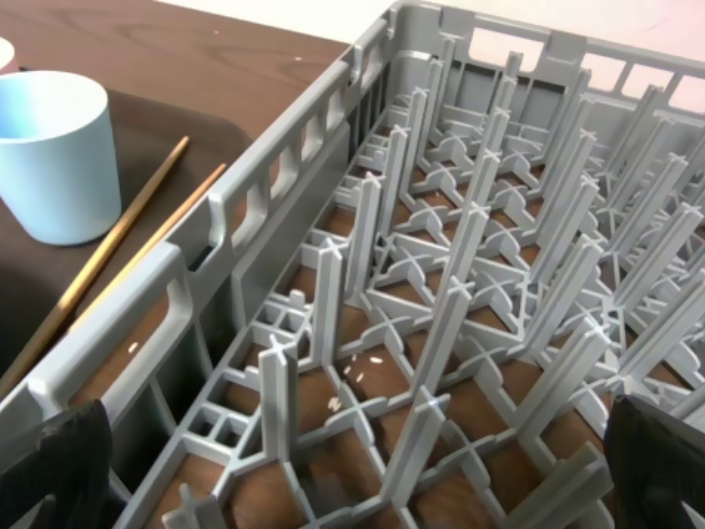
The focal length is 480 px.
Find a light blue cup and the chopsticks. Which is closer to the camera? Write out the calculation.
Light blue cup: at (42, 155), depth: about 24.1 cm
Chopsticks: at (105, 248), depth: about 28.9 cm
Comparison: 24.1 < 28.9
Answer: light blue cup
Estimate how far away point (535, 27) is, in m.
0.399
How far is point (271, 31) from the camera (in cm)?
57.8
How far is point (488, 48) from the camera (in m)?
0.433
